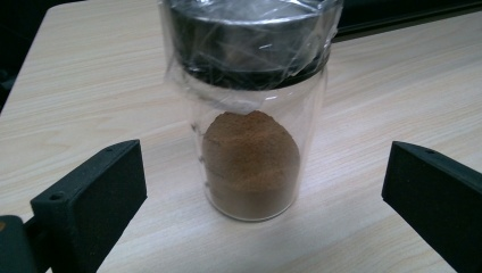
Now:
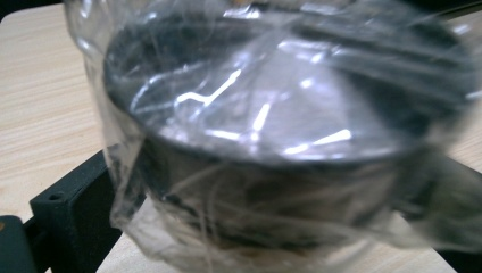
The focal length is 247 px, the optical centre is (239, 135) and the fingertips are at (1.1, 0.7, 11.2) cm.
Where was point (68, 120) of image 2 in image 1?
[104, 87]
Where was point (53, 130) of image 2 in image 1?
[93, 94]
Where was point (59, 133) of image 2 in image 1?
[97, 97]
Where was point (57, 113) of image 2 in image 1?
[95, 82]
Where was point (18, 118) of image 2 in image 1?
[65, 85]
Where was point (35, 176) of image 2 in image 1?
[82, 124]
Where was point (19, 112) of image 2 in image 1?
[66, 80]
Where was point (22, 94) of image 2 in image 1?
[67, 68]
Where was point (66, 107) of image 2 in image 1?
[102, 78]
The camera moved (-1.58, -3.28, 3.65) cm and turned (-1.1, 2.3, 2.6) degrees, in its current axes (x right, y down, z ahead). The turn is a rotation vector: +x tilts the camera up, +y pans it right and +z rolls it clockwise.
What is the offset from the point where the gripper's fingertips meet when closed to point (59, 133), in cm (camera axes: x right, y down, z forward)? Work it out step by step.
In image 1: (97, 97)
Lens distortion: small
With the camera's turn undone = (97, 97) rotated by (1.1, -2.3, -2.6) degrees = (81, 98)
Parallax in y = 98 − 133 = -35 px
Pixels from centre = 98 − 135 = -37 px
Depth = (focal length × move down − pixels from centre × move ahead) ÷ parallax = (247 × (-3.28) − (-37) × 3.65) ÷ (-35) = (-810.16 − (-135.05)) ÷ (-35) = -675.11 ÷ (-35) = 19.3 cm
Right of the camera = (x − centre x) × depth ÷ focal length = (59 − 239) × 19.3 ÷ 247 = -14.1 cm
Down from the camera = (y − centre y) × depth ÷ focal length = (133 − 135) × 19.3 ÷ 247 = -0.2 cm
From the fingertips = (right, down, depth) − fingertips = (-14.1, -0.2, 19.3) − (1.1, 0.7, 11.2) = (-15.2, -0.9, 8.1) cm
Between the fingers? no
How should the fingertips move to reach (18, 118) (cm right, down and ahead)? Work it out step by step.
In image 1: (65, 85)
Lens distortion: small
With the camera's turn undone = (65, 85) rotated by (1.1, -2.3, -2.6) degrees = (47, 87)
Parallax in y = 87 − 118 = -31 px
Pixels from centre = 87 − 135 = -48 px
Depth = (focal length × move down − pixels from centre × move ahead) ÷ parallax = (247 × (-3.28) − (-48) × 3.65) ÷ (-31) = (-810.16 − (-175.2)) ÷ (-31) = -634.96 ÷ (-31) = 20.5 cm
Right of the camera ≈ -18.6 cm
Down from the camera ≈ -1.4 cm
From the fingertips = (right, down, depth) − fingertips = (-18.6, -1.4, 20.5) − (1.1, 0.7, 11.2) = (-19.7, -2.1, 9.3) cm
Between the fingers? no
